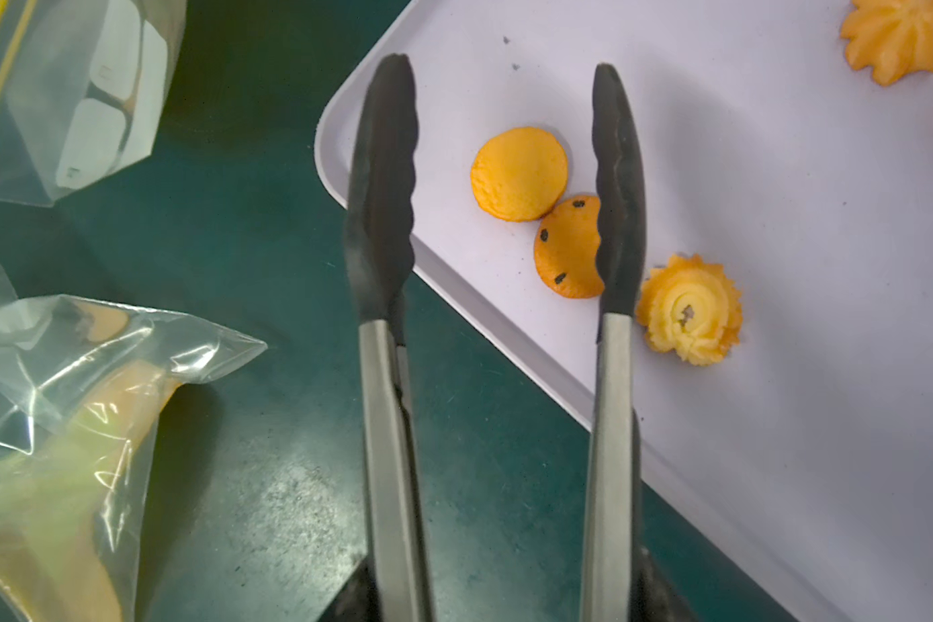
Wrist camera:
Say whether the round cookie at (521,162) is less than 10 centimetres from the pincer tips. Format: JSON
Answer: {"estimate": false}
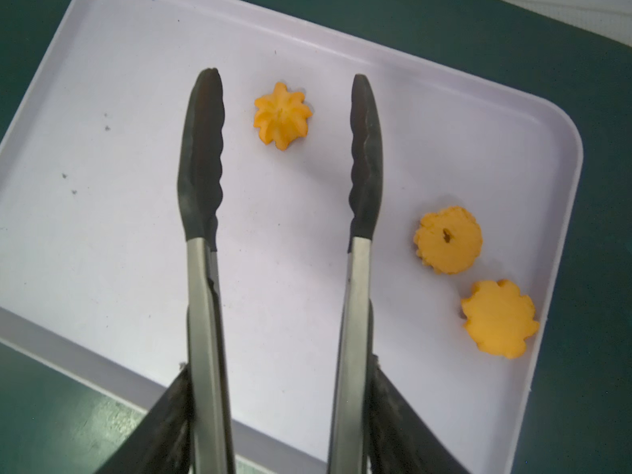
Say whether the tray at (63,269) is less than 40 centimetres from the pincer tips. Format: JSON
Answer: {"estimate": true}
